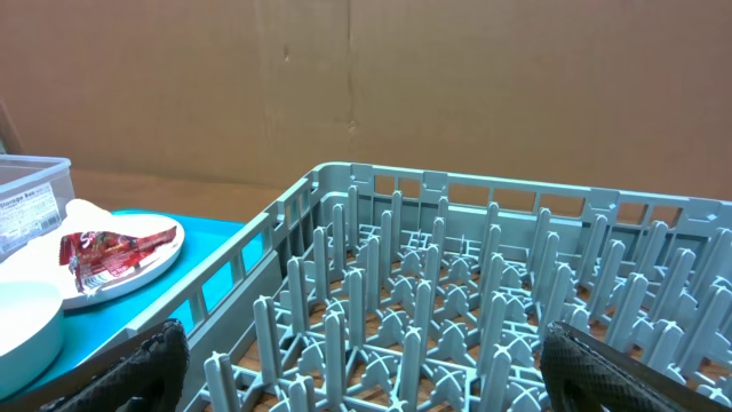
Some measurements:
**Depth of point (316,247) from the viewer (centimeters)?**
34.6 cm

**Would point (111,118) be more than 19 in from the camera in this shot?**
yes

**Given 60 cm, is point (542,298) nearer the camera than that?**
yes

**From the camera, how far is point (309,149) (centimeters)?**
63.4 cm

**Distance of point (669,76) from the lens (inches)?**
18.3 in

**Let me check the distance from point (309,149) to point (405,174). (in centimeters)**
23.2 cm

